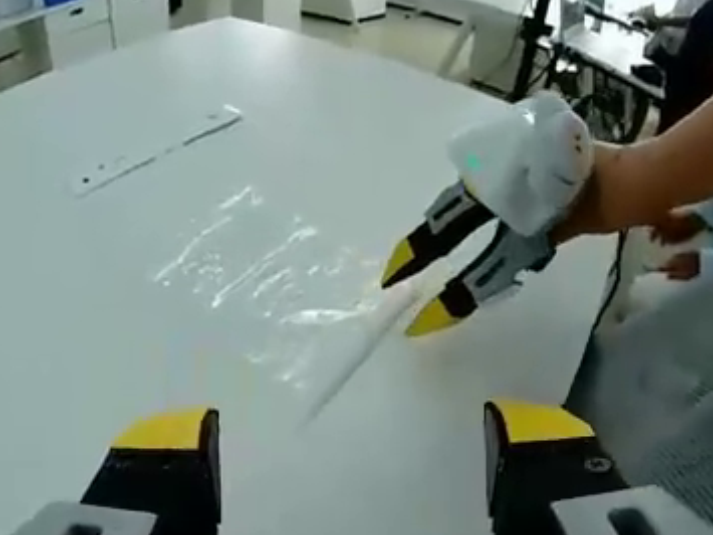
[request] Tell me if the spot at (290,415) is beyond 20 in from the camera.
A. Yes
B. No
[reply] B. No
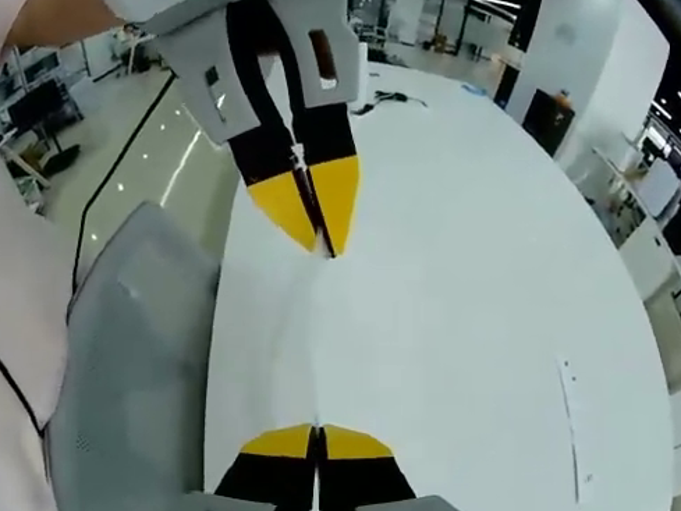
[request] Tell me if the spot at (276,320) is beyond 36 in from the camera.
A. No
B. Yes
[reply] A. No
